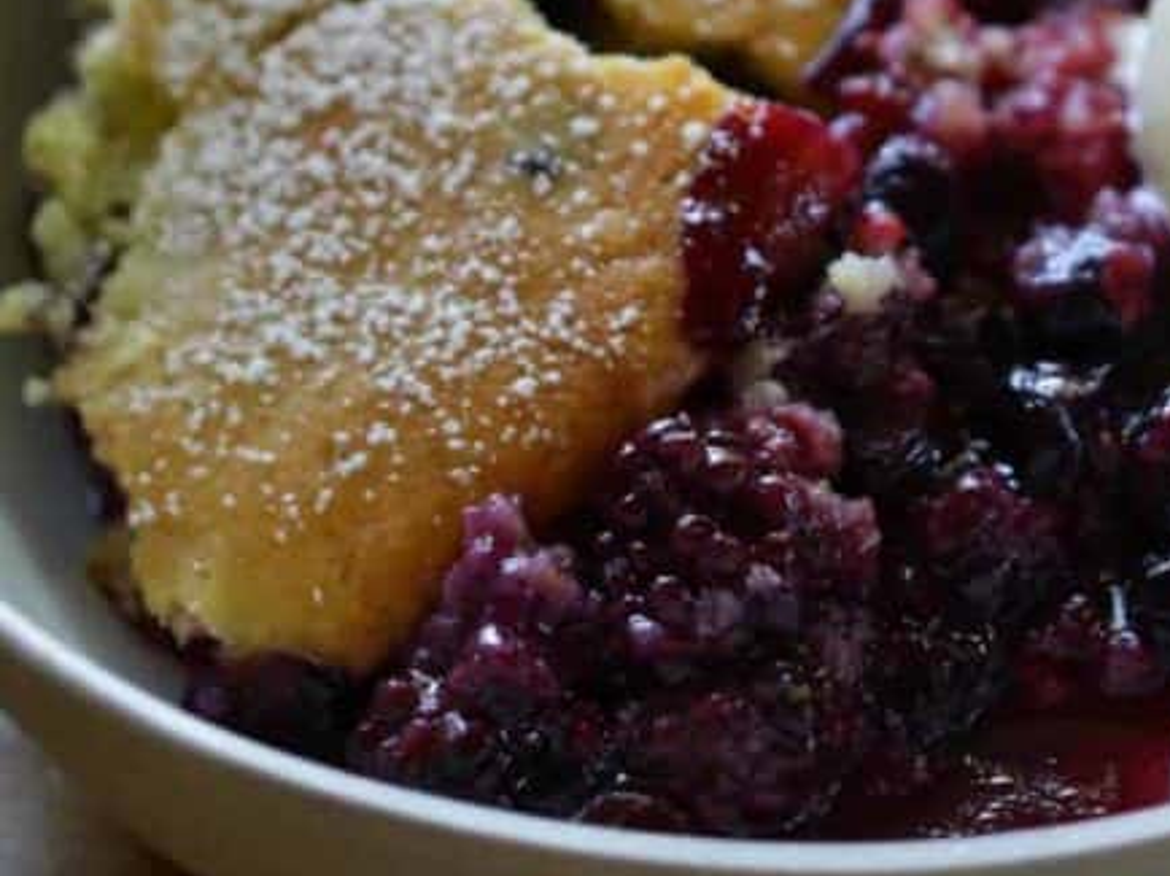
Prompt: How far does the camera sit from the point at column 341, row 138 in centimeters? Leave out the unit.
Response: 33.2

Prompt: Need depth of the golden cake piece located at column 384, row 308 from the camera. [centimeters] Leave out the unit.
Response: 32.2

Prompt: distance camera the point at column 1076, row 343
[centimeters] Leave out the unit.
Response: 32.7

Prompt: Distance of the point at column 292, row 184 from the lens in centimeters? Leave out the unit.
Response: 33.0

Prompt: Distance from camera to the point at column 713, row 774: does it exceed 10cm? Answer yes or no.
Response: Yes.

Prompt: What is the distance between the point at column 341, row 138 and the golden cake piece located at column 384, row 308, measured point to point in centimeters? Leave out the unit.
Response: 1.7

